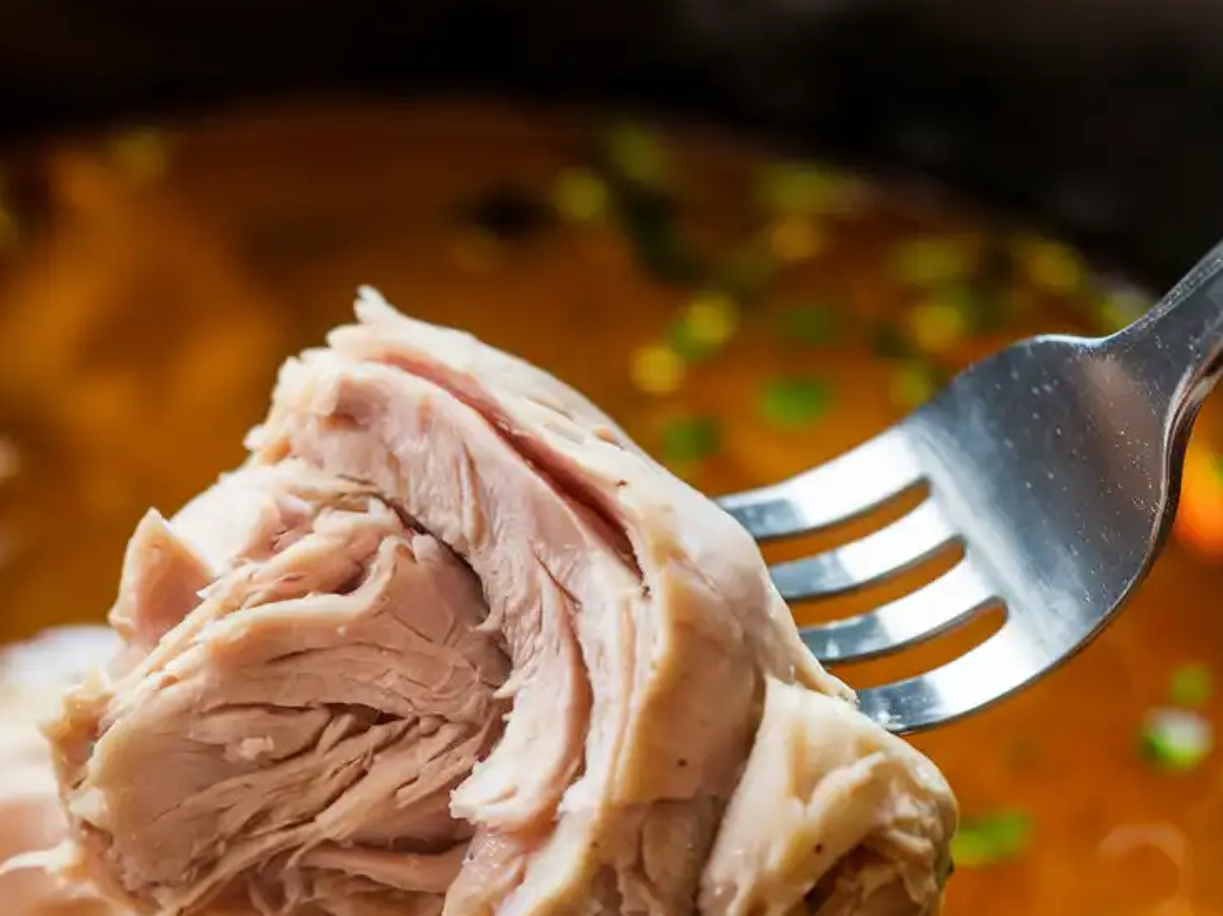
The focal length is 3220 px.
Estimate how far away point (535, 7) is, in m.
0.489
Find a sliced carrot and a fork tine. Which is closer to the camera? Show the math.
Sliced carrot: at (1213, 510), depth ≈ 43.5 cm
Fork tine: at (828, 488), depth ≈ 32.8 cm
Depths: 32.8 < 43.5
Closer to the camera: fork tine
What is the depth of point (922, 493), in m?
0.325
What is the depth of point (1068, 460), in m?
0.319
